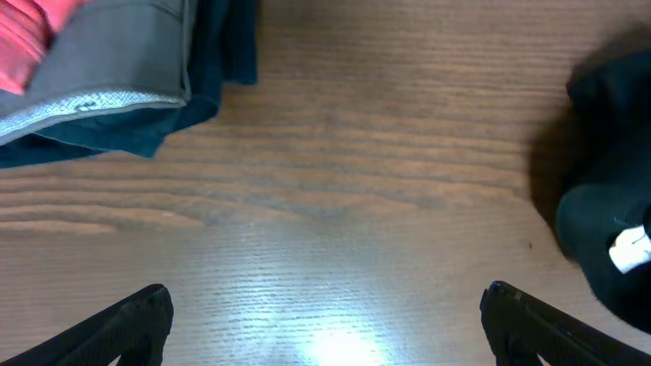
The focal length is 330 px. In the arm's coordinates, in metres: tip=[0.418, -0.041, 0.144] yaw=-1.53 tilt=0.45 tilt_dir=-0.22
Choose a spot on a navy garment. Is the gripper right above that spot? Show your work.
Navy garment: at (604, 204)
Going straight down, the gripper lands at: (300, 224)
Gap right in the picture ~ 0.215 m
Gap up in the picture ~ 0.017 m
Picture right, in the arm's axes = (cos(yaw), sin(yaw)) = (cos(-1.53), sin(-1.53)) = (0.041, -0.999)
Picture up, in the arm's axes = (-sin(yaw), cos(yaw)) = (0.999, 0.041)
Move = gap right * picture right + gap up * picture up = 0.215 * (0.041, -0.999) + 0.017 * (0.999, 0.041) = (0.026, -0.214) m
Target = tip + move = (0.418, -0.041) + (0.026, -0.214) = (0.444, -0.255) m
Length of the move = sqrt(0.026**2 + (-0.214)**2) = 0.216 m
Lined up (within 0.02 m)? 0.216 >= 0.02, so no
